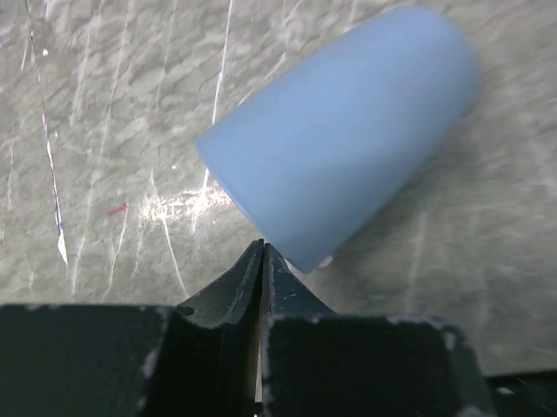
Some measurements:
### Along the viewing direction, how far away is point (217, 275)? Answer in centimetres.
20.3 centimetres

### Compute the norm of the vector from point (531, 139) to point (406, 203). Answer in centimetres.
6.7 centimetres

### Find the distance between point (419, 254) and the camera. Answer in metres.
0.177 metres

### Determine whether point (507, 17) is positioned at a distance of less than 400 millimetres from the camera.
yes

